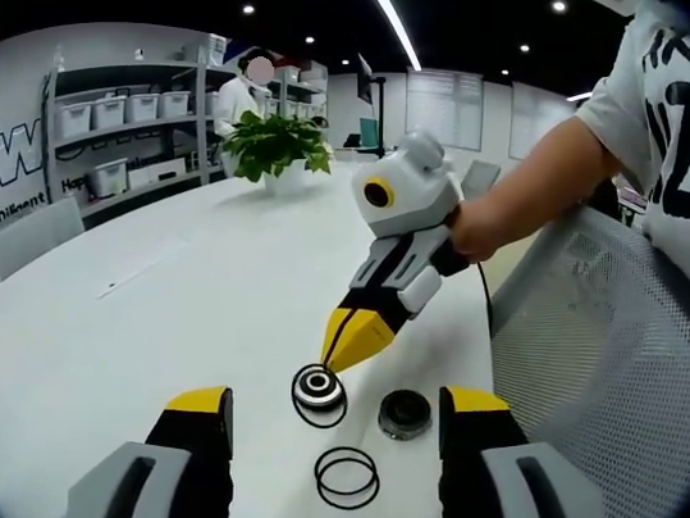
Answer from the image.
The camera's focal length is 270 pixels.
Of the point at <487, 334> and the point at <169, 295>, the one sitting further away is the point at <169, 295>.
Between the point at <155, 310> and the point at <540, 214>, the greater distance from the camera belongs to the point at <155, 310>.
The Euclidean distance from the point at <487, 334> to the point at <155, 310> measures 44.4 cm.
